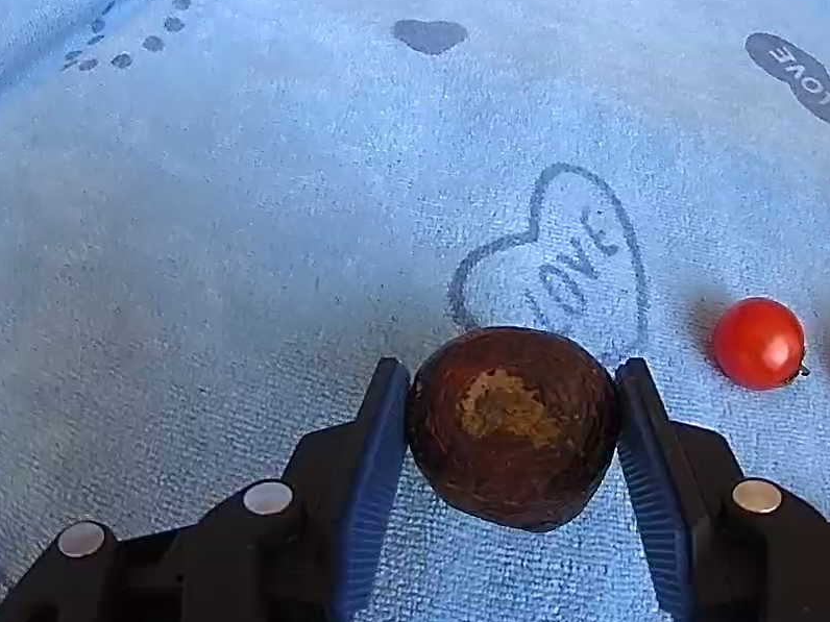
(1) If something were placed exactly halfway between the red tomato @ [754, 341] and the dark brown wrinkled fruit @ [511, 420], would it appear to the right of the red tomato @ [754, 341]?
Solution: no
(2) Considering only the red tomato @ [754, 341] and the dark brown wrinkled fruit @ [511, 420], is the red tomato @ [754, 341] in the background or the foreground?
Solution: the background
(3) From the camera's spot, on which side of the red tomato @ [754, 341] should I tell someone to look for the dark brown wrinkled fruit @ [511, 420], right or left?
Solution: left
